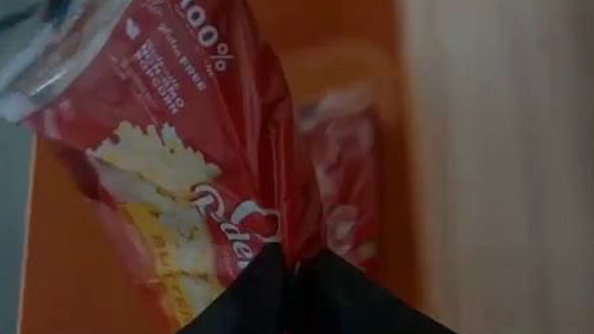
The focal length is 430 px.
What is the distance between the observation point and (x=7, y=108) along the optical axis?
0.398ft

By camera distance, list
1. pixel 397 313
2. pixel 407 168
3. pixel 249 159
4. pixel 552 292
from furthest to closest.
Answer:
pixel 407 168 > pixel 552 292 > pixel 249 159 > pixel 397 313

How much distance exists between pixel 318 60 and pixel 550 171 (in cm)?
14.4

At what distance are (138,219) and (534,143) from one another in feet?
0.658

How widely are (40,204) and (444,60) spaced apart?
237 mm

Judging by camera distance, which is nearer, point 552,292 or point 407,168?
point 552,292

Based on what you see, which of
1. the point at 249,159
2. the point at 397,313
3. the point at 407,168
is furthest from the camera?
the point at 407,168

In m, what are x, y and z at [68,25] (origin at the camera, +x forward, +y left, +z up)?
(0.116, 0.063, 0.039)

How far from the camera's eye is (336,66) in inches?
10.80

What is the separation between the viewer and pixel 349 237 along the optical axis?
224 millimetres

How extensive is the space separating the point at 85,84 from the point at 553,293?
22.1cm

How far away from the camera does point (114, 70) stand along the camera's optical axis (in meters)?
0.113

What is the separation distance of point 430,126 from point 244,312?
208 millimetres

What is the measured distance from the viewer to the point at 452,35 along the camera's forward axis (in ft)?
0.850

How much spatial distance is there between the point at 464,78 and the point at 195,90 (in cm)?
18.7

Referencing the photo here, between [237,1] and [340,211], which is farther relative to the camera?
[340,211]

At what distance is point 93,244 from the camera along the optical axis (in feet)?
0.767

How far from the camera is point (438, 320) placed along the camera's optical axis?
226 mm

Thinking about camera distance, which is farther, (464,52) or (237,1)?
(464,52)

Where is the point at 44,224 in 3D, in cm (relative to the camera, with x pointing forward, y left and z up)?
(21.3, 13.3, -3.0)

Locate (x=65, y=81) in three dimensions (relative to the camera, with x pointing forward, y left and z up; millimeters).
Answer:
(117, 65, 24)

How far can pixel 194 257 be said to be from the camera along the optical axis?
0.119m

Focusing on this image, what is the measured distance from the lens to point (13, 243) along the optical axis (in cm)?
168.2
